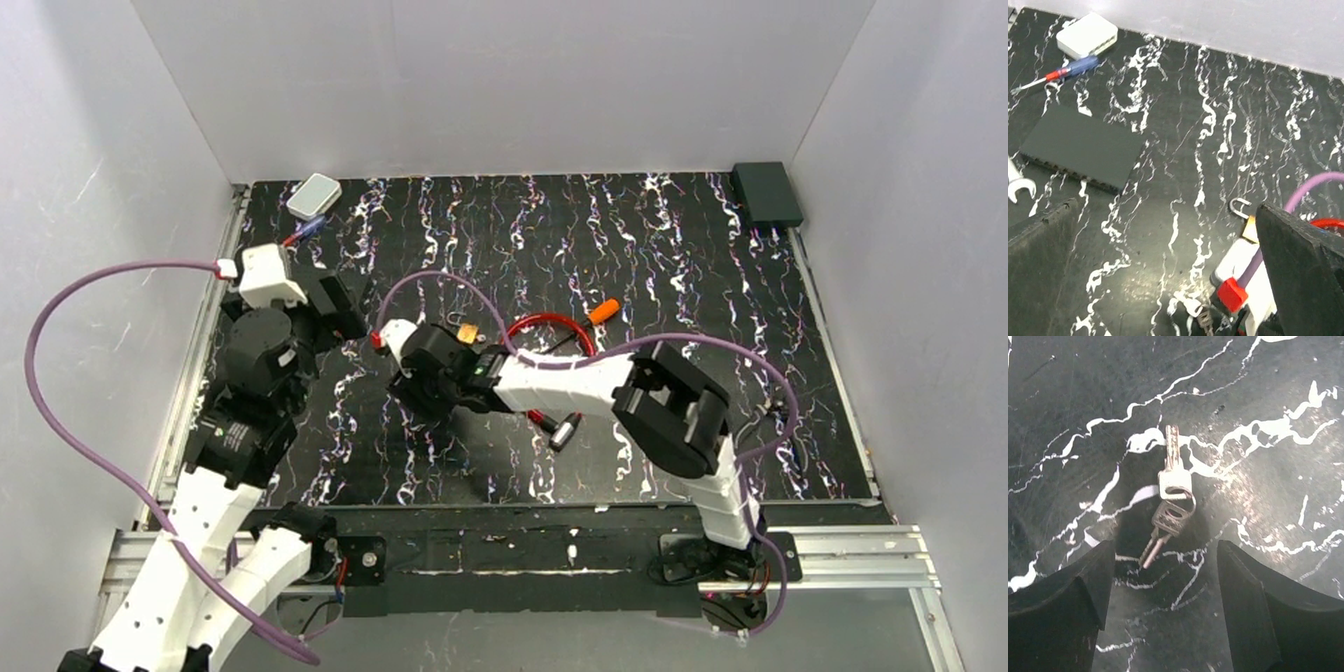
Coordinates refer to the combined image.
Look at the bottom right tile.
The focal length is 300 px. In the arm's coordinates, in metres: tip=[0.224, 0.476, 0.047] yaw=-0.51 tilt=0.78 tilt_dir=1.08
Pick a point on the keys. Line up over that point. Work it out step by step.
Keys: at (1175, 486)
Going straight down, the gripper lands at: (1156, 533)
Error right in the image ≈ 0.010 m
Error up in the image ≈ 0.026 m
Image right, in the arm's axes = (cos(yaw), sin(yaw)) = (cos(-0.51), sin(-0.51)) = (0.873, -0.488)
Image up, in the arm's axes = (-sin(yaw), cos(yaw)) = (0.488, 0.873)
Move = error right × image right + error up × image up = 0.010 × (0.873, -0.488) + 0.026 × (0.488, 0.873) = (0.021, 0.018) m
New position = tip + move = (0.224, 0.476) + (0.021, 0.018) = (0.245, 0.494) m
Length of the move = √(0.021² + 0.018²) = 0.028 m
Lined up already (within 0.02 m)? 0.028 ≥ 0.02, so no
